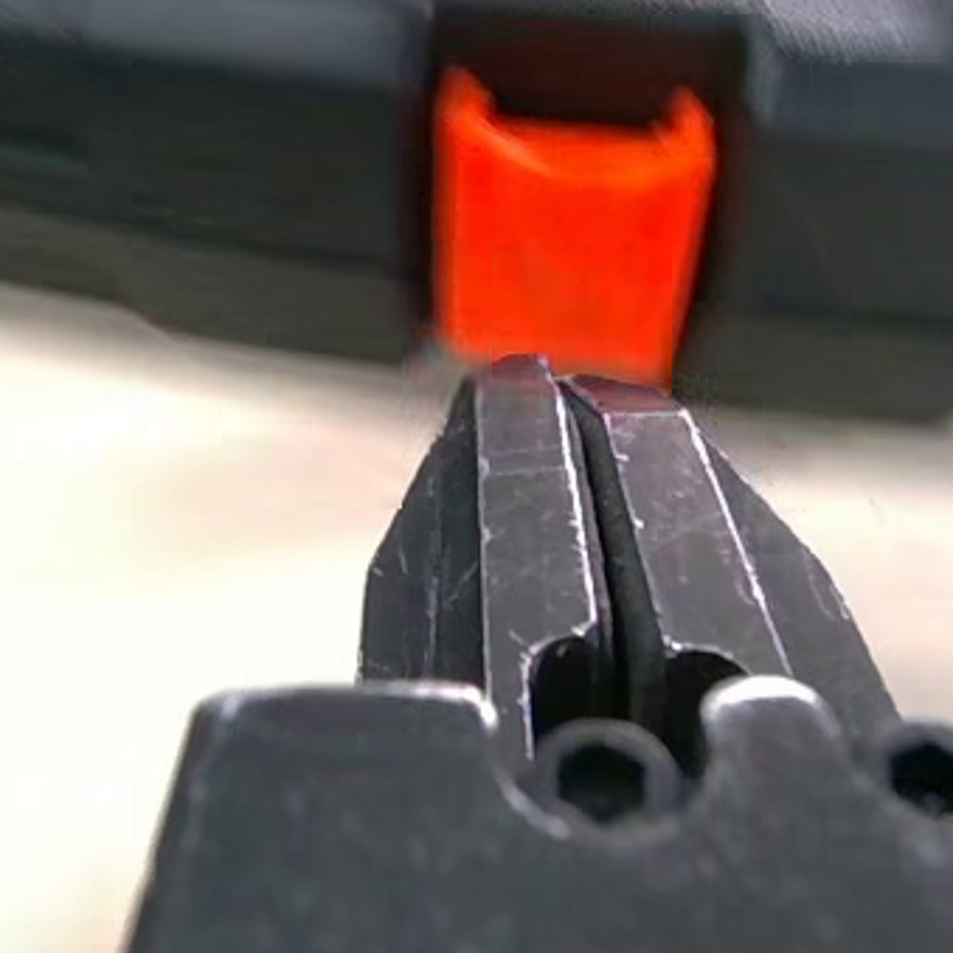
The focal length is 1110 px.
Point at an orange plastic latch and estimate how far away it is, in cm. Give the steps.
Location: (569, 226)
Endpoints: (434, 216), (700, 240)
Size in the image = √((700 - 434)² + (240 - 216)²) = 267 px
Real size ≈ 3.0 cm
Distance from the camera = focal length × real size / size in the image = 1110 × 3.0 / 267 = 12.5 cm
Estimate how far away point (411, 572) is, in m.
0.071
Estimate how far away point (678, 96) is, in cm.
11.6
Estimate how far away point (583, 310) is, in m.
0.126
